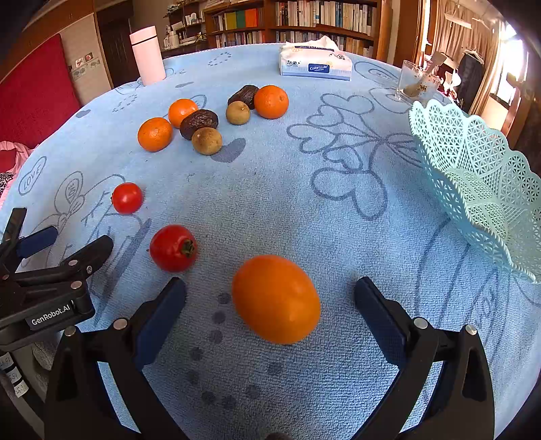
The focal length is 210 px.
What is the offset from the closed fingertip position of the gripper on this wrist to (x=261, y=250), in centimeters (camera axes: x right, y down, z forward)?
(-0.5, -1.9, -0.6)

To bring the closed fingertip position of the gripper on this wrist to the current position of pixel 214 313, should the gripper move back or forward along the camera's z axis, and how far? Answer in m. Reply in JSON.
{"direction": "back", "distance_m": 0.028}

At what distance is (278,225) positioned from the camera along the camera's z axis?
5.24 inches

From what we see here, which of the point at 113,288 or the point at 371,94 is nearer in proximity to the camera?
the point at 113,288

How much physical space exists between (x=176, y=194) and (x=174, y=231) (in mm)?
53

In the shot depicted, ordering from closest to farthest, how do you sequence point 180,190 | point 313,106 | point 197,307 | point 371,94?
point 197,307
point 180,190
point 313,106
point 371,94

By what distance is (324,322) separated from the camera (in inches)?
3.84

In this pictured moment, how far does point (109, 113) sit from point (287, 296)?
1.400 ft

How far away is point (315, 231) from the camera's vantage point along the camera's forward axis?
0.422 ft

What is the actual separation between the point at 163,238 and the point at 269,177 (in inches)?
3.53

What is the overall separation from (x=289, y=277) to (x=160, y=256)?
0.238 feet

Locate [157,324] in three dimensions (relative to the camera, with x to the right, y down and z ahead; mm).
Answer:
(-47, 44, 72)

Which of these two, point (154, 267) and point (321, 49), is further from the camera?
point (321, 49)

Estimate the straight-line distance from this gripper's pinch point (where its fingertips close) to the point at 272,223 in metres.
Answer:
0.036

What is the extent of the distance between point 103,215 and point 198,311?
129mm

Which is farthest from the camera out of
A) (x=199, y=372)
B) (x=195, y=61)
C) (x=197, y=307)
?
(x=195, y=61)

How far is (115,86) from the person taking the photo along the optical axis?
2.220m

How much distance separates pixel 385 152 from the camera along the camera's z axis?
17.2 cm

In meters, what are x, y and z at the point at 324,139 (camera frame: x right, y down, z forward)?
(0.054, -0.079, 0.184)

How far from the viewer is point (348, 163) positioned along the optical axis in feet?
0.533

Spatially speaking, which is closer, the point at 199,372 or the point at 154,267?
the point at 199,372

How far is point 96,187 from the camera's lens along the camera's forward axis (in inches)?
6.53

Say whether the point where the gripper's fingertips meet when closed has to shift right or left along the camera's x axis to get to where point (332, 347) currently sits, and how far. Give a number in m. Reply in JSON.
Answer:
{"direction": "right", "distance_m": 0.032}

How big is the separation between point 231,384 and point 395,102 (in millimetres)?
378

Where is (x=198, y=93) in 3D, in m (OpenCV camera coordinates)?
(-0.108, -0.200, 0.266)

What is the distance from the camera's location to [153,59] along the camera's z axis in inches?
12.68

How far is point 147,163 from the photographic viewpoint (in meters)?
0.179
